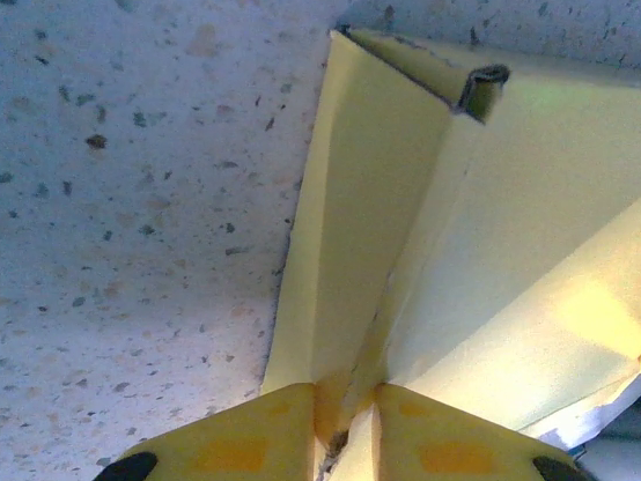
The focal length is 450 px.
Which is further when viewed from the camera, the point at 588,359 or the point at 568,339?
the point at 588,359

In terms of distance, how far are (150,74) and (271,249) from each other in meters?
0.042

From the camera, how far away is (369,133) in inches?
2.60

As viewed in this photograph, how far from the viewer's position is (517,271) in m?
0.090

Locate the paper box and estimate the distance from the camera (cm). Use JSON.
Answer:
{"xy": [522, 267], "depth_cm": 9.1}

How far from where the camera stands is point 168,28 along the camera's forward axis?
0.194ft

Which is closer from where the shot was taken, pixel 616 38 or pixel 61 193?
pixel 61 193

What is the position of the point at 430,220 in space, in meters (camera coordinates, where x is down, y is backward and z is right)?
(-0.003, -0.062, 0.015)

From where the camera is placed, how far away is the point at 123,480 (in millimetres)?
58

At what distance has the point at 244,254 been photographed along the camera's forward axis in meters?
0.090

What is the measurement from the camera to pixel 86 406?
9.6 centimetres

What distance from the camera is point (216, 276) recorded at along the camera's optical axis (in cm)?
9.0

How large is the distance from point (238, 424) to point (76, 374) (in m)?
0.038

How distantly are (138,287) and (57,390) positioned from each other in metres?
0.029

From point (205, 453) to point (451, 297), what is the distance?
0.049 m

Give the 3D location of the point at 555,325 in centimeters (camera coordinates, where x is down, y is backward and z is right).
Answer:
(2.5, -12.7, 6.8)

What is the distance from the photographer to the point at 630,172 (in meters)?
0.088

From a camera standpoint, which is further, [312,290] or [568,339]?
[568,339]
